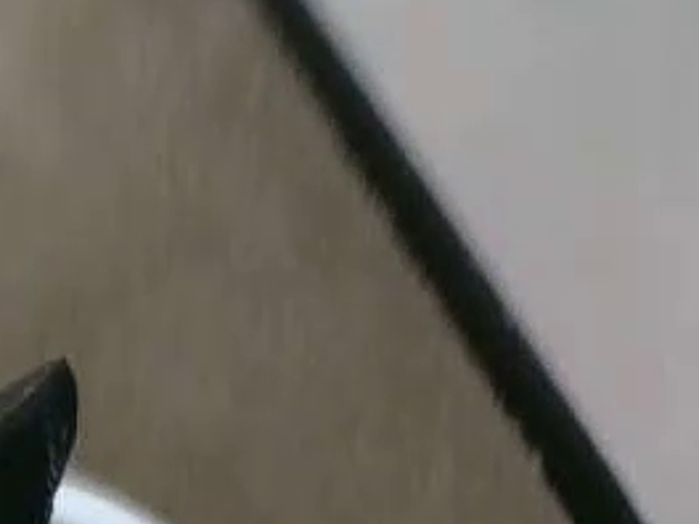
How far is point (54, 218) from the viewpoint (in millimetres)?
575

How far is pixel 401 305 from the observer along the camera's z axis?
22.87 inches

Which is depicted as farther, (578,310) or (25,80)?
(25,80)

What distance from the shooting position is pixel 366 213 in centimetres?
60.1

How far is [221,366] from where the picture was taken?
54.9cm

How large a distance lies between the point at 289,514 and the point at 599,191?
0.235 m

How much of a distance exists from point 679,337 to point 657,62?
10.4cm

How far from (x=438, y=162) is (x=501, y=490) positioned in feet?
0.529

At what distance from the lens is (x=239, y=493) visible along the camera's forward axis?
0.515m

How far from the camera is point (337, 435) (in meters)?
0.542

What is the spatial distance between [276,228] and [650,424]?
0.885 ft

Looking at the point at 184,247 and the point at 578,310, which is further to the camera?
the point at 184,247

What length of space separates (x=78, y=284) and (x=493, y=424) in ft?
0.909

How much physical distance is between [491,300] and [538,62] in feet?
0.470

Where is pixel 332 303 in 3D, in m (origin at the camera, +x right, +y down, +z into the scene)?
(-0.012, 0.021, 0.578)

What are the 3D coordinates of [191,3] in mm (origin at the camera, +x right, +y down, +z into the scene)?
(-120, -146, 671)

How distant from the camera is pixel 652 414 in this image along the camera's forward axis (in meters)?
0.437

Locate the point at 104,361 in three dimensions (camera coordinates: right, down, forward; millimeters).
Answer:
(-153, 47, 537)

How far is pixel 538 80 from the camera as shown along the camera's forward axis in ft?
1.351

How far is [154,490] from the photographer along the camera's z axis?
50.6cm
